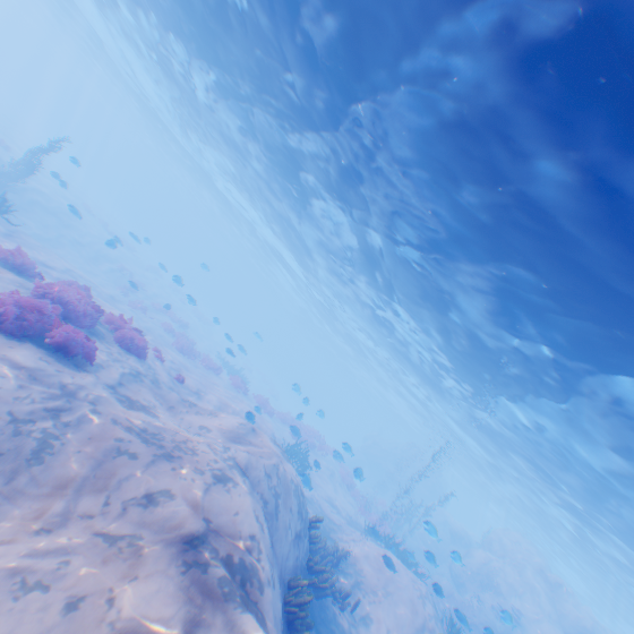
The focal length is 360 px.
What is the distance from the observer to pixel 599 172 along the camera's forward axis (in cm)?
737

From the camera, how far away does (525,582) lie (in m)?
26.4

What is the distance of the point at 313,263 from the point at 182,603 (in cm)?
3039

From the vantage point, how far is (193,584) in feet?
14.6

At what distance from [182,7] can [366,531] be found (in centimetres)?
2877

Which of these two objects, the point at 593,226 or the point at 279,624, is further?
the point at 593,226

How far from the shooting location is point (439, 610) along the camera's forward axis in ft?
72.1

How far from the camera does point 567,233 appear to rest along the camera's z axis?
358 inches

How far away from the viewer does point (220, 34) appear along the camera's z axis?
1597cm

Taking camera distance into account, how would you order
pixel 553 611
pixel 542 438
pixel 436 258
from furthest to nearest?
pixel 553 611 → pixel 542 438 → pixel 436 258

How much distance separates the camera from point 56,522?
492cm

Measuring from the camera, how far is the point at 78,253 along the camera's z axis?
29.3 m

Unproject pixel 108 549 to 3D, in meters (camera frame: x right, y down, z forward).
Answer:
(-2.57, 2.86, 4.64)

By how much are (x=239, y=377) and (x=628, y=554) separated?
27.7 metres

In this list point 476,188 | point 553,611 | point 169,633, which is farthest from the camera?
point 553,611

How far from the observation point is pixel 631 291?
29.1 ft

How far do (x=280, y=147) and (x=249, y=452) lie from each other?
16.5 metres

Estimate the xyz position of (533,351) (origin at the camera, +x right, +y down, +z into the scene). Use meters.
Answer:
(8.77, 1.38, 14.45)

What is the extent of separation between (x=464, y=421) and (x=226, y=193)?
34716 mm

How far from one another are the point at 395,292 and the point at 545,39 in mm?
15999

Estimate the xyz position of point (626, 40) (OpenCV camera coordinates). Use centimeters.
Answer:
(498, -445, 555)

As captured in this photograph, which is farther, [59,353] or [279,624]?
[59,353]

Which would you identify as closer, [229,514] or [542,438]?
[229,514]
